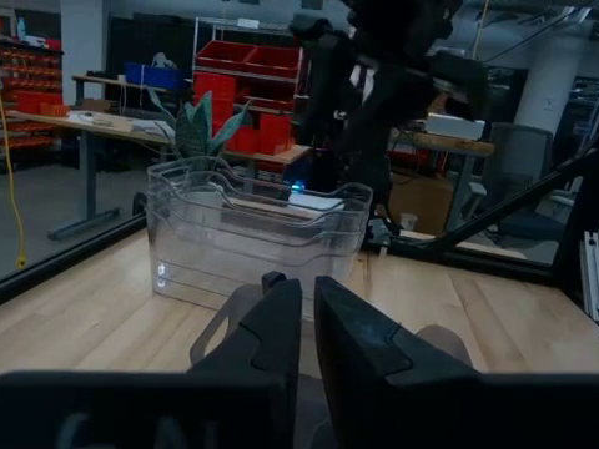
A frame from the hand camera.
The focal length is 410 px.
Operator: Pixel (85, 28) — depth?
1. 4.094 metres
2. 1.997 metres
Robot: 1.
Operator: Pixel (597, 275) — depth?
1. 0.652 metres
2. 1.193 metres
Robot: 1.
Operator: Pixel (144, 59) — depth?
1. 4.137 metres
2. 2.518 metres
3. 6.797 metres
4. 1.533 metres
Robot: 1.
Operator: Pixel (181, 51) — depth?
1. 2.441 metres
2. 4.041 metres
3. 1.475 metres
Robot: 2.
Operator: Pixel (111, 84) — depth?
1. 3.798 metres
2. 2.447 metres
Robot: 1.
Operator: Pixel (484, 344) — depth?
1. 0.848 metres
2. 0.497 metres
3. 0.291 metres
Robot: 2.
